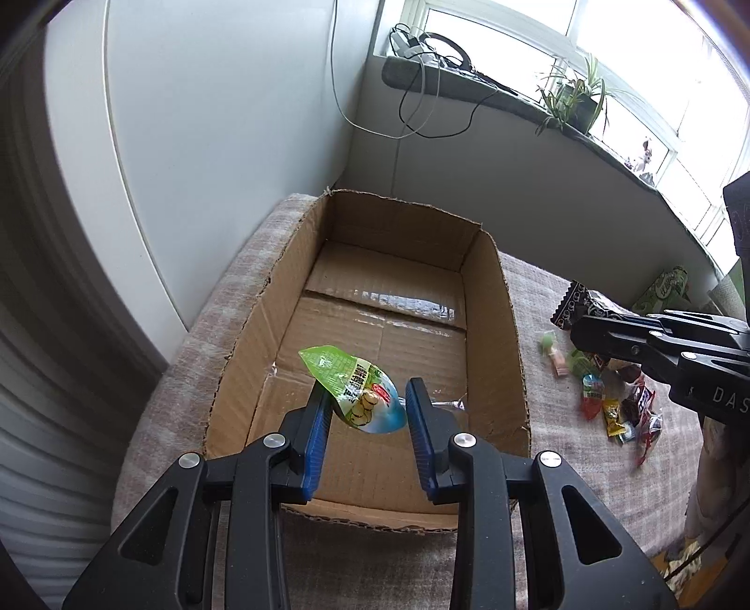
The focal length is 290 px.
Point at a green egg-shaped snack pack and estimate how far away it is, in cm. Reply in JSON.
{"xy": [363, 390], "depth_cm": 10.6}
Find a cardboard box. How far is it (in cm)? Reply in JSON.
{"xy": [394, 282], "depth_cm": 27.5}
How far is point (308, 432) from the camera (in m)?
0.081
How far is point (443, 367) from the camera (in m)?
0.228
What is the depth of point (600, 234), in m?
0.624
